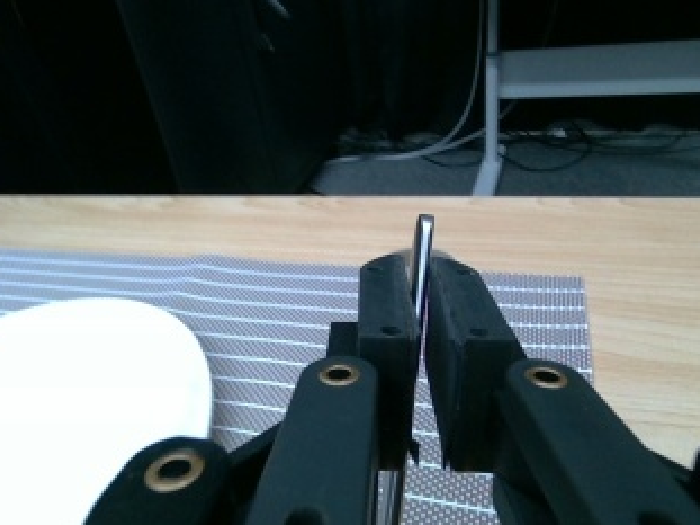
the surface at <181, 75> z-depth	4.2 ft
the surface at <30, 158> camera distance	4.2 ft
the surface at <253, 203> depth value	1.2 ft
